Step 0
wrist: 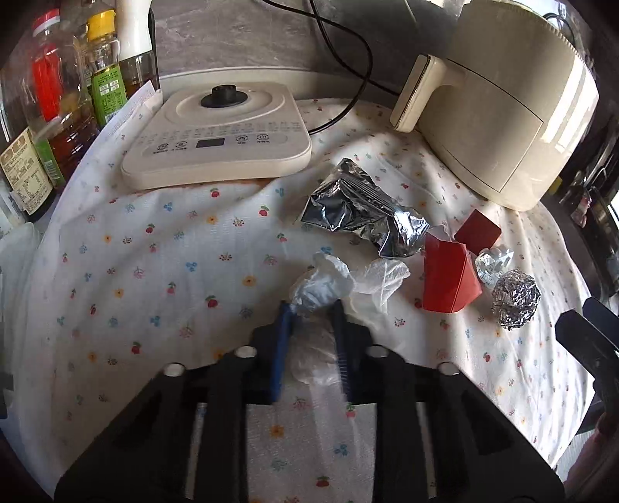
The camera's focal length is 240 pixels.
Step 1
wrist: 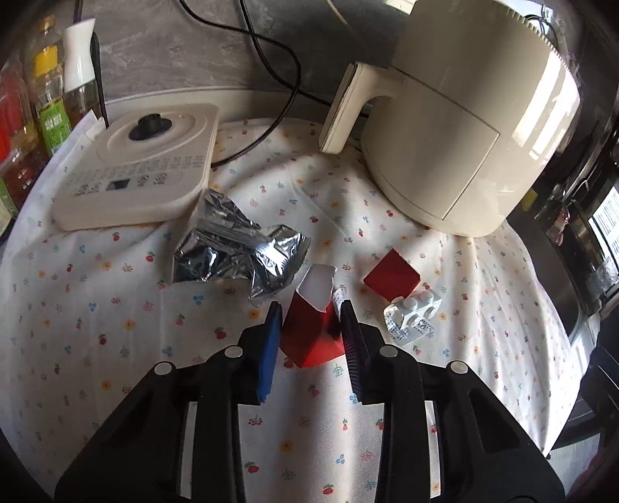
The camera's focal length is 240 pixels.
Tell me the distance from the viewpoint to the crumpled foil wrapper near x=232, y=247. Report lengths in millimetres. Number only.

144

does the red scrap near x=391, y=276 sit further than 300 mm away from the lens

no

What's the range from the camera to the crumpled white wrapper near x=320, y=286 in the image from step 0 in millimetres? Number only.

122

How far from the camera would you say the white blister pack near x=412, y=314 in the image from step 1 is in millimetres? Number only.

144

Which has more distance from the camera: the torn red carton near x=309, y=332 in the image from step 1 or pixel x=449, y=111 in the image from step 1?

pixel x=449, y=111 in the image from step 1

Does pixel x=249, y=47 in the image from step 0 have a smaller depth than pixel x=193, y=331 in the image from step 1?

no

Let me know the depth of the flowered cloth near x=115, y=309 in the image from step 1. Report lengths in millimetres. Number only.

120

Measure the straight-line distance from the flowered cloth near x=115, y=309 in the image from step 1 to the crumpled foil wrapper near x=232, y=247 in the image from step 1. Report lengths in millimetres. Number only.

98

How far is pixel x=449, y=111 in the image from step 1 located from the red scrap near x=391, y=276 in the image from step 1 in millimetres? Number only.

147

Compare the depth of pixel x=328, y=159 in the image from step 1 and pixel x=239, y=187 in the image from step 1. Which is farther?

pixel x=328, y=159 in the image from step 1

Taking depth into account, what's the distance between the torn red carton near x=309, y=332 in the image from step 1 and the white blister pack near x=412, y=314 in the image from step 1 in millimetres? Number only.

76

